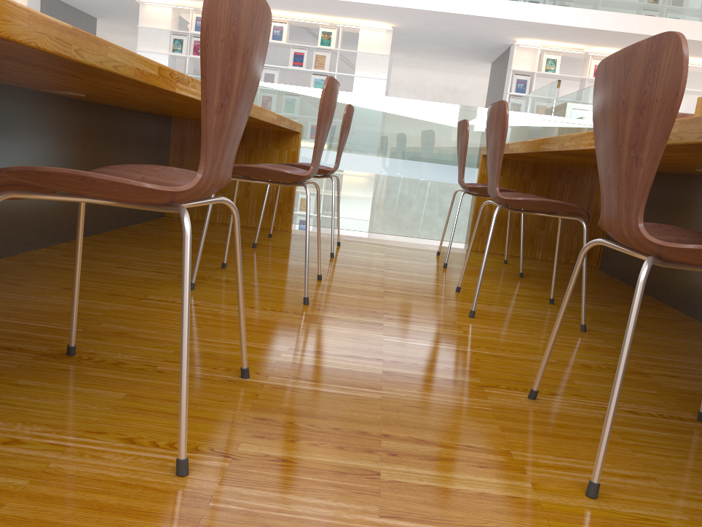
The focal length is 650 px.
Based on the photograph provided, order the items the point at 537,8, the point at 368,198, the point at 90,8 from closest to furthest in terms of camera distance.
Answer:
the point at 368,198 → the point at 537,8 → the point at 90,8

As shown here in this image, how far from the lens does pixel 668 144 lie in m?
1.25

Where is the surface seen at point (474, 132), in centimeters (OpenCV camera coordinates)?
(71, -76, 374)

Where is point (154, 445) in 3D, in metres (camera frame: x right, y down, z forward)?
(-0.30, 0.28, 0.98)

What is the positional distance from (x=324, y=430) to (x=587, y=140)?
44.9 inches

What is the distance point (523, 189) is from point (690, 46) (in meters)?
6.08

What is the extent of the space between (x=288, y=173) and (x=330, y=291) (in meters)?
0.47

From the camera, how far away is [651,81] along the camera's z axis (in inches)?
37.9

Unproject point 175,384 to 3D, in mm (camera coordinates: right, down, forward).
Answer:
(-335, 230, 1229)

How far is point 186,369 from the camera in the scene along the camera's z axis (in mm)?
901

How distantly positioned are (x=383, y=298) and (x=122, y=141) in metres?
1.55

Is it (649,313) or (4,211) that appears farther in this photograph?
(649,313)

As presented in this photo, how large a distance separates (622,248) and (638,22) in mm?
7896

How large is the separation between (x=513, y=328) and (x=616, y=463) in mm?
908

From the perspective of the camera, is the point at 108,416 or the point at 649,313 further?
the point at 649,313

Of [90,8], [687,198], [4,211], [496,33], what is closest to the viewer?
[4,211]

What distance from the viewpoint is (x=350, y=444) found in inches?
41.8

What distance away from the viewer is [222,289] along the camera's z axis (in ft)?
6.75

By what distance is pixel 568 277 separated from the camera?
321cm

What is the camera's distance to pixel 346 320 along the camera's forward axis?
1.86 meters

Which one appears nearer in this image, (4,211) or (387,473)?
(387,473)

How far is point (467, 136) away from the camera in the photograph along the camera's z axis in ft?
9.70

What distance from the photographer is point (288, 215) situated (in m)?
3.66
